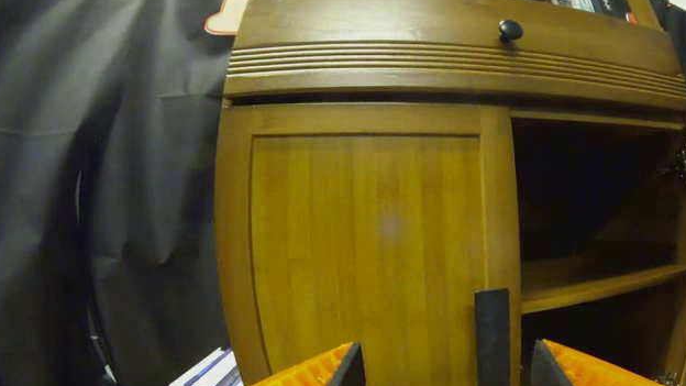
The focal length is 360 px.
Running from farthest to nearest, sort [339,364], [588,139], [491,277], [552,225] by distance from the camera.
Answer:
[552,225]
[588,139]
[491,277]
[339,364]

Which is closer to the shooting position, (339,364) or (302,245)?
(339,364)

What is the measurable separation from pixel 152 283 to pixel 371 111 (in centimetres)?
56.7

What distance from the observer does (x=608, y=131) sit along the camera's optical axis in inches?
12.60

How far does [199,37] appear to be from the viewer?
2.156ft

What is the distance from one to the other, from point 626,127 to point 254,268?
0.43 metres

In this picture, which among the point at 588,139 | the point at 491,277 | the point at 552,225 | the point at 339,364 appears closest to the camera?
the point at 339,364

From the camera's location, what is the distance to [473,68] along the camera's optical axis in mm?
289

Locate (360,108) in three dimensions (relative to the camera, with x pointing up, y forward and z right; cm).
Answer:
(8.2, 29.5, 1.2)

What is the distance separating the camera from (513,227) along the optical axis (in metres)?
0.28

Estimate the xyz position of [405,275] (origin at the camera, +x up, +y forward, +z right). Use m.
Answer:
(-0.078, 0.283, 0.049)

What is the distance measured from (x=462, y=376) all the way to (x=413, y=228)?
0.17m

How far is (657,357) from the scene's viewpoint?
12.05 inches

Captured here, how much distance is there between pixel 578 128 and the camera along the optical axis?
0.32 meters

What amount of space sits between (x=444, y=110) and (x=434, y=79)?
0.109ft

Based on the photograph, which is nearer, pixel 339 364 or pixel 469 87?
pixel 339 364

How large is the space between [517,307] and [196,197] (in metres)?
0.59

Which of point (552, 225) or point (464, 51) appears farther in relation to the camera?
point (552, 225)

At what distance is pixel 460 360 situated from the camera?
0.896 feet

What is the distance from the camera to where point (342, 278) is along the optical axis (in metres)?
0.29

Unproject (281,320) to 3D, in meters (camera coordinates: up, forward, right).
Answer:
(-0.122, 0.284, -0.058)

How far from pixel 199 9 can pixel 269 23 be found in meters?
0.52

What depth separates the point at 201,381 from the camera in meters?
0.31
